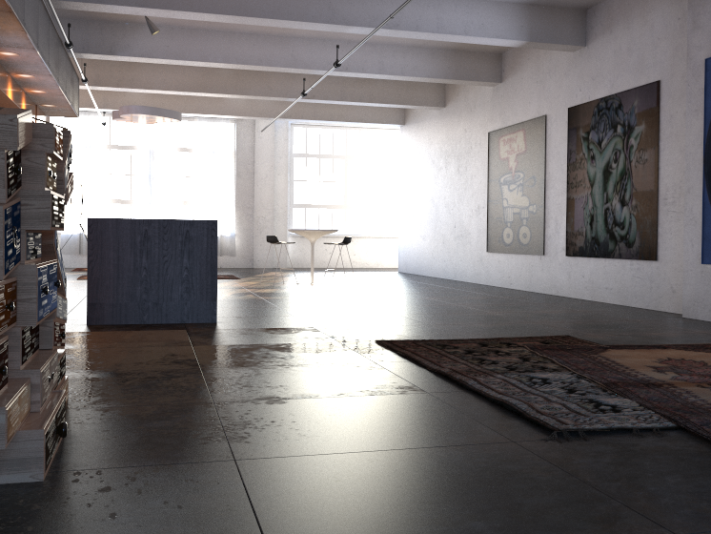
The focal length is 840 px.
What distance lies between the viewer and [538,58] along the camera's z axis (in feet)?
42.0

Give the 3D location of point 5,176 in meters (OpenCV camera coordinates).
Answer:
(-1.16, -0.30, 2.89)

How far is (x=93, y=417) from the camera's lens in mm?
3860

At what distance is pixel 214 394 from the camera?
173 inches

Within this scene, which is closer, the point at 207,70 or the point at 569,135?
the point at 569,135

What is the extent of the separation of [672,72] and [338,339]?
5372mm

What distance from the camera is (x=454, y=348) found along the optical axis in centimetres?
610

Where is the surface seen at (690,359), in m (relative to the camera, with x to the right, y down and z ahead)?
(2.22, 0.62, 5.48)

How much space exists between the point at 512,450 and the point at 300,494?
94 centimetres

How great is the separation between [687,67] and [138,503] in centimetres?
794

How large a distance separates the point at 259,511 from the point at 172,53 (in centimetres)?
1138

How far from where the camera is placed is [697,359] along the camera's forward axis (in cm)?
547

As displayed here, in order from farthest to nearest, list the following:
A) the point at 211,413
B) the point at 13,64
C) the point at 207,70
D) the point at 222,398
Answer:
the point at 207,70
the point at 13,64
the point at 222,398
the point at 211,413

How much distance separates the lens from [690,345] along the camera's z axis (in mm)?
6314

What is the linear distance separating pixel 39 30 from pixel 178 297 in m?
3.46

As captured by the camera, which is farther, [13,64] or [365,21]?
[365,21]

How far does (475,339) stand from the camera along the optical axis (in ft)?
22.0

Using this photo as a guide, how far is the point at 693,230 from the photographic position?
867 cm

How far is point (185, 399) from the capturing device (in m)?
4.28

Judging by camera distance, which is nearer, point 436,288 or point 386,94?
point 436,288

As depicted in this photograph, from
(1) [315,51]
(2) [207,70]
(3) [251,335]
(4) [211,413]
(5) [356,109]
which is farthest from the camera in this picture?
(5) [356,109]

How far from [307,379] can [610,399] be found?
1712mm

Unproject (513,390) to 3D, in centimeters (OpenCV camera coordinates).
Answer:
(83, 65, 441)
